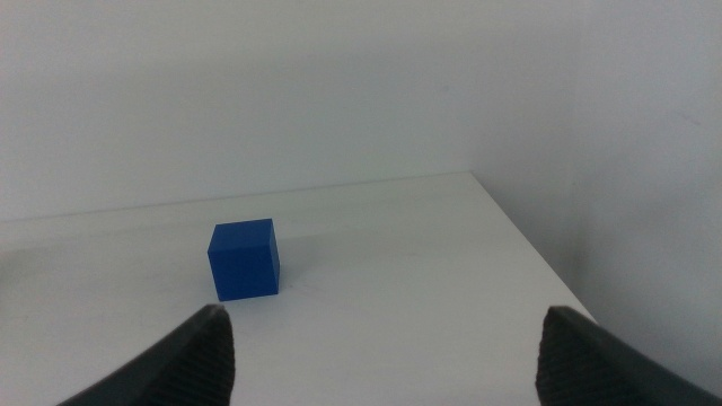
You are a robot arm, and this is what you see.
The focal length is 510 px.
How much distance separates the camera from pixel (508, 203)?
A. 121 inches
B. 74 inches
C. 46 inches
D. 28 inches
D
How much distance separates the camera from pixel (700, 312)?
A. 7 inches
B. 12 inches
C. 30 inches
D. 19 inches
D
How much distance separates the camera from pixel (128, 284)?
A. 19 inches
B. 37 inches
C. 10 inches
A
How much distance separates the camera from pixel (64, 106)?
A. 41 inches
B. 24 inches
B
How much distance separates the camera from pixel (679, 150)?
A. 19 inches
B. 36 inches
A
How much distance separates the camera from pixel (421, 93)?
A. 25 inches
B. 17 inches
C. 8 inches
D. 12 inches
A
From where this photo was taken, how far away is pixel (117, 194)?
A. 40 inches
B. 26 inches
B
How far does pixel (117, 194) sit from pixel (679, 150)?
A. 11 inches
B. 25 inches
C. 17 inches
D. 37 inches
B
